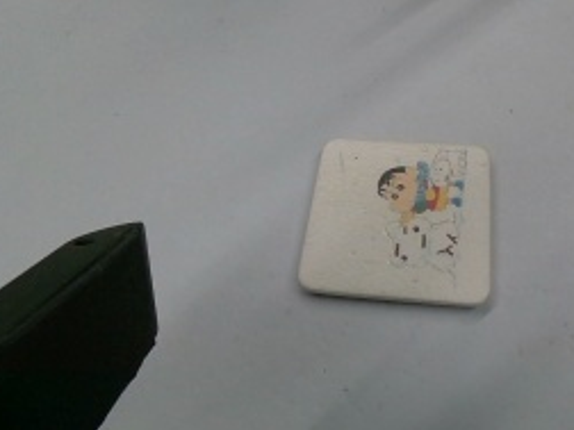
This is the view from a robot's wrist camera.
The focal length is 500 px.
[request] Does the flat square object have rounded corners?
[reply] Yes, its corners are rounded.
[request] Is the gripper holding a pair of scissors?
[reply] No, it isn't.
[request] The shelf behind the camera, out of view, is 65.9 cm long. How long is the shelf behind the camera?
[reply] The shelf is 65.9 cm long.
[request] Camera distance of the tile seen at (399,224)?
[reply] 160 mm
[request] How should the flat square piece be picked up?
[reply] Grip it gently by opposite edges.
